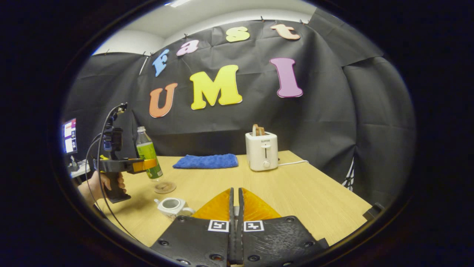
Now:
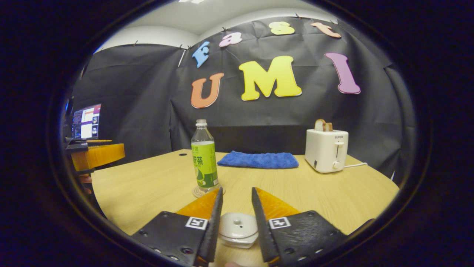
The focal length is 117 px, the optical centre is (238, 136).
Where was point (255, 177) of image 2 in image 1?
[200, 176]
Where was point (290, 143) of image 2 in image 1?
[235, 145]
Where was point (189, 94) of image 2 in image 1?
[147, 104]
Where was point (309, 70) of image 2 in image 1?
[252, 78]
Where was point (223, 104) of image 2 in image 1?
[176, 113]
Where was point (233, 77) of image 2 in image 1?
[185, 87]
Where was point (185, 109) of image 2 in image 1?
[144, 119]
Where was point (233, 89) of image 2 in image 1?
[184, 99]
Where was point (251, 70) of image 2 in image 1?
[200, 80]
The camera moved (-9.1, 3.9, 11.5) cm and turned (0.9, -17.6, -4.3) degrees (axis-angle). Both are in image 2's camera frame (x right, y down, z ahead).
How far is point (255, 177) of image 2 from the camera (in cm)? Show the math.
Same point in image 1: (200, 176)
Lens distortion: too large to triangulate
Estimated depth ≈ 37.6 cm
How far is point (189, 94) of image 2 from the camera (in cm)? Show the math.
Same point in image 1: (147, 104)
Lens distortion: too large to triangulate
Estimated depth ≈ 88.4 cm
